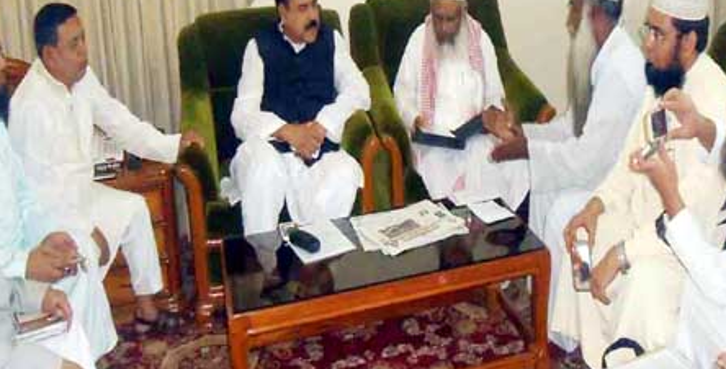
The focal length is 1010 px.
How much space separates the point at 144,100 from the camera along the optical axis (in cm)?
484

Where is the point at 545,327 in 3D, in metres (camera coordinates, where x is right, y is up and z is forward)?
(0.61, -0.48, 3.32)

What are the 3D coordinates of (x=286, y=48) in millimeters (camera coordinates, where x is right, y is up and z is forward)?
(-314, 566, 4216)

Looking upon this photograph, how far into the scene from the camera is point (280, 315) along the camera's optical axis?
2930 millimetres

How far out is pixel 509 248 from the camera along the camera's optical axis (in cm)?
320

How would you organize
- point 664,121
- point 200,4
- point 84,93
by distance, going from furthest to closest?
point 200,4
point 84,93
point 664,121

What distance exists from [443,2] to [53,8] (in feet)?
5.11

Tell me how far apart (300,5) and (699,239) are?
206 cm

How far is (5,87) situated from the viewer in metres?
3.28

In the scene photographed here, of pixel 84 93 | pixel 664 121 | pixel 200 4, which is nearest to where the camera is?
pixel 664 121

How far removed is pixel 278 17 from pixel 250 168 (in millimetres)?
837

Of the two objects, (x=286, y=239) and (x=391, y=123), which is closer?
(x=286, y=239)

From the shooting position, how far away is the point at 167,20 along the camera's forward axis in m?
4.73

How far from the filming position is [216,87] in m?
4.46

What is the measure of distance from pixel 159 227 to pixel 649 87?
1.90 m

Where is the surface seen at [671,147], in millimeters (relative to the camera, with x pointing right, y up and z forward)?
(956, 114, 3090)

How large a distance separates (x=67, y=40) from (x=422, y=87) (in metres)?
1.50

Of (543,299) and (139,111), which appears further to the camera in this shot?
(139,111)

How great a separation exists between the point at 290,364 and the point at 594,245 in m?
1.17

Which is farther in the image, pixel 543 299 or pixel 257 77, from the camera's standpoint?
pixel 257 77

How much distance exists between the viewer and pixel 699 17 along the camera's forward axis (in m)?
3.11

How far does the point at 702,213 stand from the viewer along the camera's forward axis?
294cm

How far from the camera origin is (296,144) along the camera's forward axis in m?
4.01
